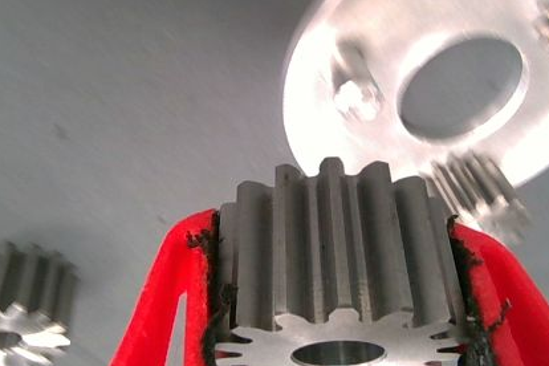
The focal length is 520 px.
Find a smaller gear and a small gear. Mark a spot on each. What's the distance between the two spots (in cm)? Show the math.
Smaller gear: pixel (4, 316), depth ≈ 19.8 cm
Small gear: pixel (338, 263), depth ≈ 7.5 cm
Gap across the image ≈ 12.8 cm
Depth gap = 19.8 − 7.5 = 12.3 cm
Straight-line distance = √(gap across the image² + depth gap²) = √(12.8² + 12.3²) = 17.8 cm
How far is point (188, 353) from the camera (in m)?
0.07
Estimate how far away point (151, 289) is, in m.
0.08
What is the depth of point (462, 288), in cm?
7.9
